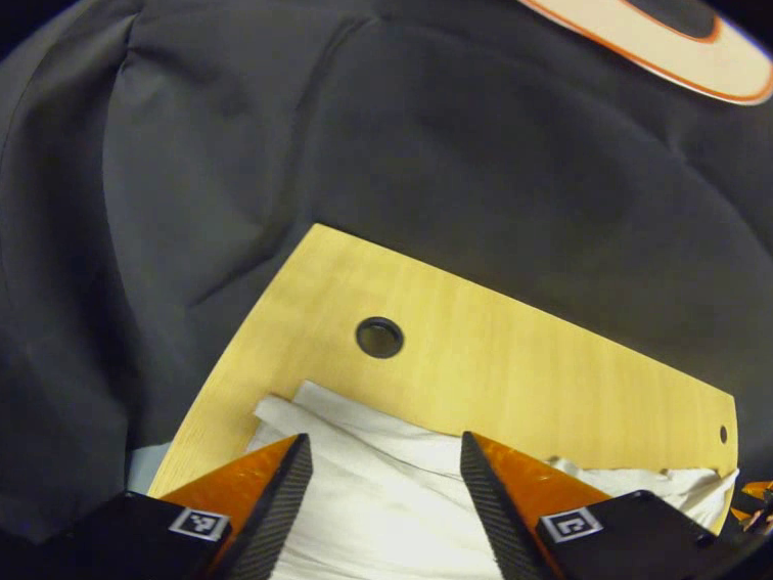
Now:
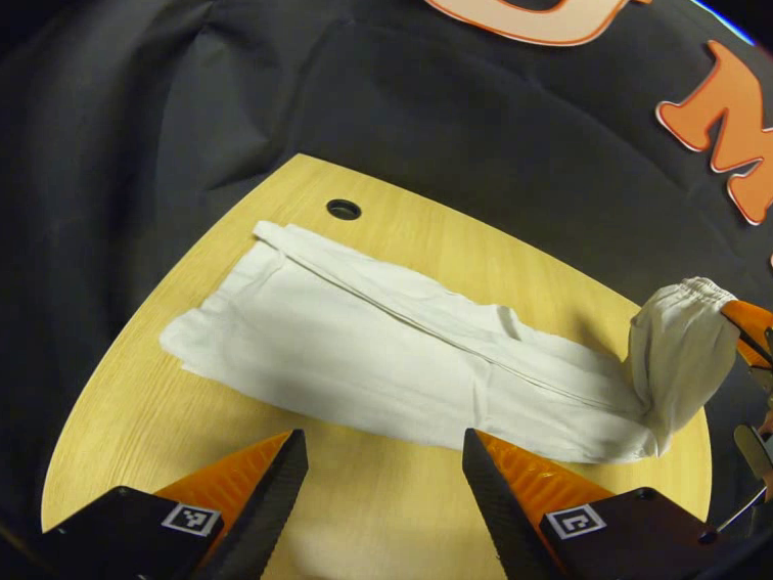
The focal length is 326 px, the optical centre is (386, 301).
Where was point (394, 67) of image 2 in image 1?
[456, 101]
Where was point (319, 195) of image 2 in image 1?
[347, 310]
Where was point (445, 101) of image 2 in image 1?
[543, 168]
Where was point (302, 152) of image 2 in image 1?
[320, 223]
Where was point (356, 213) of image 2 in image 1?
[397, 339]
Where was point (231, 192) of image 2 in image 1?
[231, 303]
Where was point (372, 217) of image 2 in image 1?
[418, 344]
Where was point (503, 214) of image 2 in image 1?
[593, 317]
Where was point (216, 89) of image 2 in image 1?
[165, 153]
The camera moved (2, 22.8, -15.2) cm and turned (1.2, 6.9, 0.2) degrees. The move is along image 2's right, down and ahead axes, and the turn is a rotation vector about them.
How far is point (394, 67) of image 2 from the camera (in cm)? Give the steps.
Match in image 1: (456, 101)
Lens distortion: too large to triangulate
Estimated depth: about 39.1 cm
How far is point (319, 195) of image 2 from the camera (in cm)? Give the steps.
Match in image 1: (347, 310)
Lens distortion: too large to triangulate
Estimated depth: about 52.2 cm
